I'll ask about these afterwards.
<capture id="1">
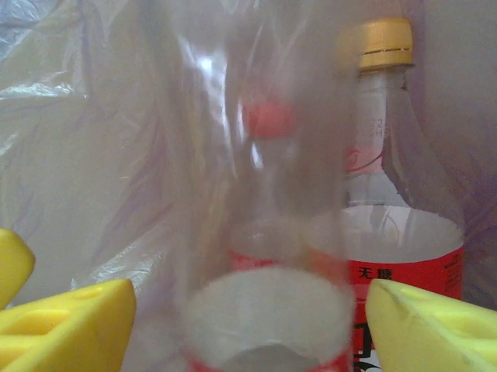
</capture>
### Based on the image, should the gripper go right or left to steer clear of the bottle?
left

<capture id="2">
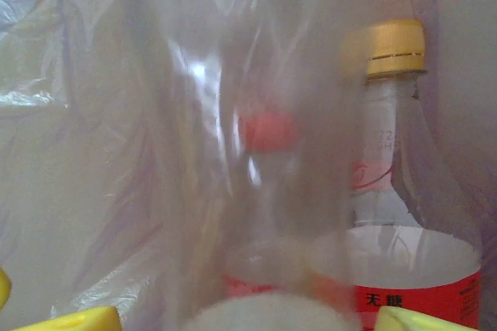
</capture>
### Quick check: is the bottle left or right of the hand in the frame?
right

